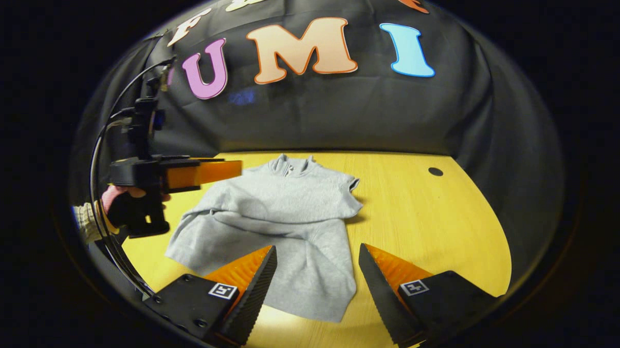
The actual distance between the yellow table at (424, 232) and the grey sweatshirt at (291, 221) is close to 27 cm.
The camera depth at the grey sweatshirt at (291, 221) is 31 cm.
In this image, the depth of the yellow table at (424, 232) is roughly 25 cm.
From the lens, the spot at pixel (386, 92) is about 45 cm away.
The camera's distance to the spot at pixel (245, 296) comes out to 6 cm.
Checking the spot at pixel (237, 278) against the spot at pixel (434, 123), the farther from the camera turns out to be the spot at pixel (434, 123).
Looking through the camera, the spot at pixel (404, 94) is about 44 cm away.
The spot at pixel (403, 215) has a depth from the camera of 30 cm.
